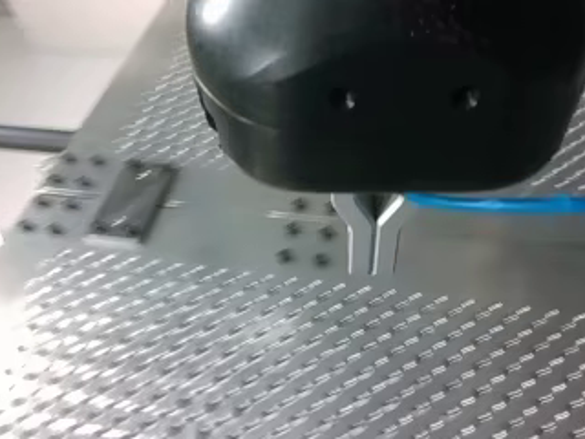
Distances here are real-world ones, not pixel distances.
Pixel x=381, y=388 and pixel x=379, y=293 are 8 cm apart.
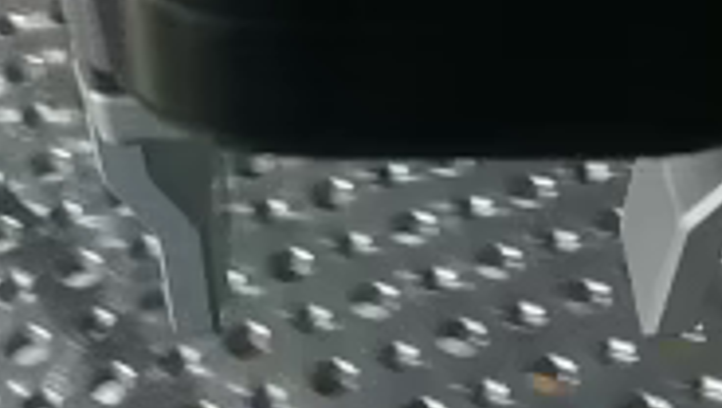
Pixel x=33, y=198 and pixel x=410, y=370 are 9 cm apart.
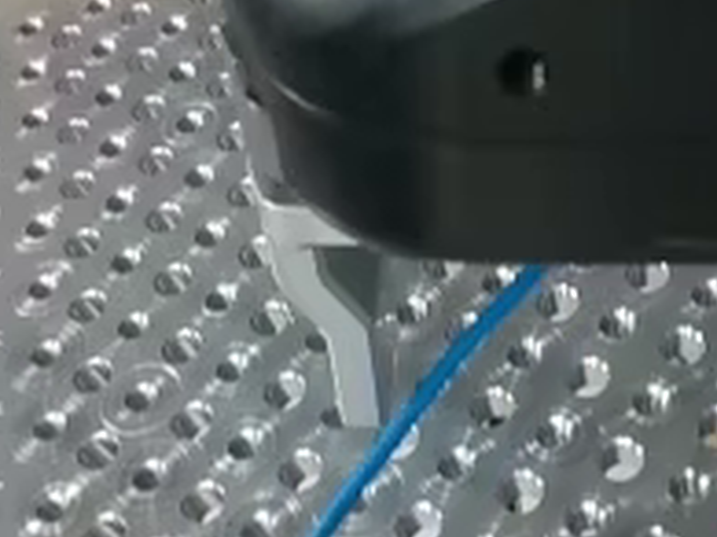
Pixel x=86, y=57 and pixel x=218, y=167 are 6 cm apart.
